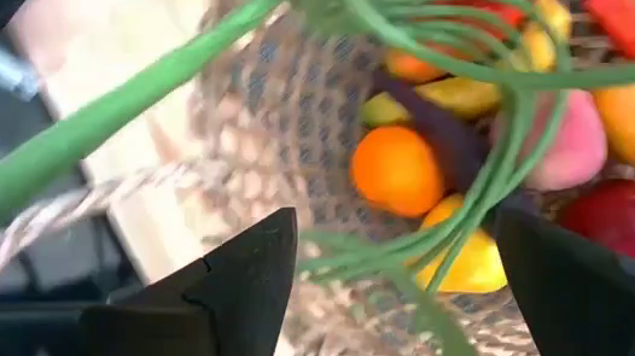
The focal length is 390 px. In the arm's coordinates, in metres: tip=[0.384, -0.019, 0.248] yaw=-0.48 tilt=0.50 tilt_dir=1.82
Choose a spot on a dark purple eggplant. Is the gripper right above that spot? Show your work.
Dark purple eggplant: at (447, 135)
Spot straight below the gripper: (465, 182)
Error right in the picture: about -0.014 m
Error up in the picture: about 0.032 m
Picture right, in the arm's axes = (cos(yaw), sin(yaw)) = (cos(-0.48), sin(-0.48)) = (0.887, -0.462)
Picture up, in the arm's axes = (-sin(yaw), cos(yaw)) = (0.462, 0.887)
Move = error right * picture right + error up * picture up = -0.014 * (0.887, -0.462) + 0.032 * (0.462, 0.887) = (0.002, 0.035) m
New position = tip + move = (0.384, -0.019) + (0.002, 0.035) = (0.386, 0.016) m
Distance to move = sqrt(0.002^2 + 0.035^2) = 0.035 m
Lined up (within 0.02 m)? 0.035 >= 0.02, so no
